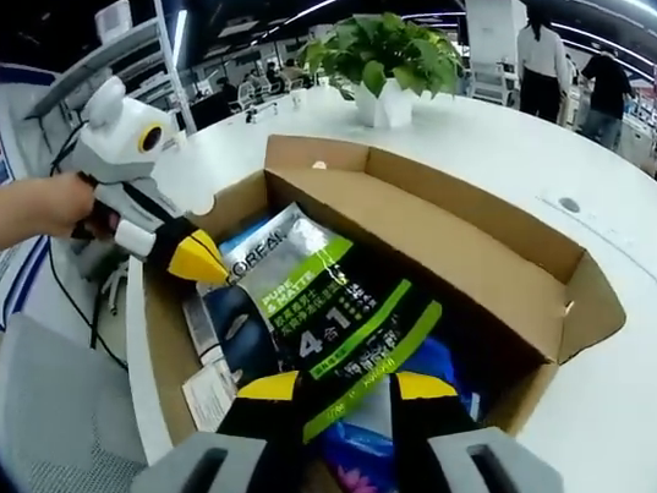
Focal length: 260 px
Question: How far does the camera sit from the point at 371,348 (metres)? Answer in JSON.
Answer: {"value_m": 0.121}

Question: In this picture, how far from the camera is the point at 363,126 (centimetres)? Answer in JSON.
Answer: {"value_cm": 60.5}

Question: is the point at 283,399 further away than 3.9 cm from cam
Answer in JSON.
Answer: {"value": true}

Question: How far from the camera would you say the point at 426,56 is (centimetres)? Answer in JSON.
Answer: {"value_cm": 37.8}

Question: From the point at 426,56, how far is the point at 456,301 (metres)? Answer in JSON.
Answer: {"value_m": 0.498}

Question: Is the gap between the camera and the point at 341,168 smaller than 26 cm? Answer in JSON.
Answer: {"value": false}

